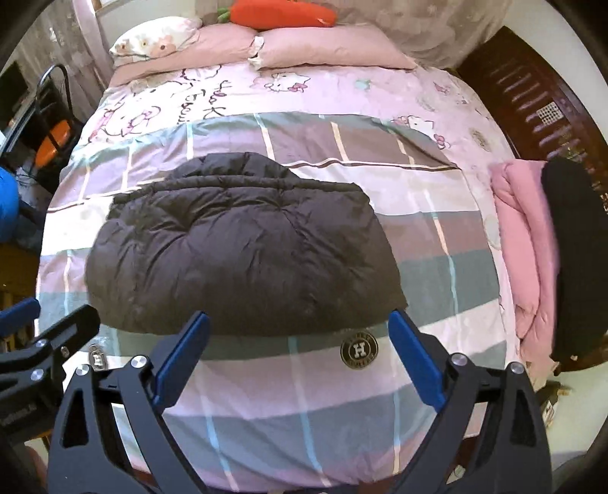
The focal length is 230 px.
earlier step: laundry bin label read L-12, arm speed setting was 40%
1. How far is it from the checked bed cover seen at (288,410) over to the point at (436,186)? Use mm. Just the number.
676
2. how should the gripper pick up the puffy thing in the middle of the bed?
pinch a good fold of the fabric with both arms and lift slowly so it doesn't slip or snag.
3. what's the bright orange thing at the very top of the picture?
it looks like a carrot-shaped cushion or plush with a bit of green at one end.
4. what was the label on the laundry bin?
it was L-12
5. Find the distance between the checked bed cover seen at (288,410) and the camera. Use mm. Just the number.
386
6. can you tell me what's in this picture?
a dark puffy jacket lies folded on a bed with striped and pink bedding, with pillows at the top and robot gripper arms along the bottom edge.
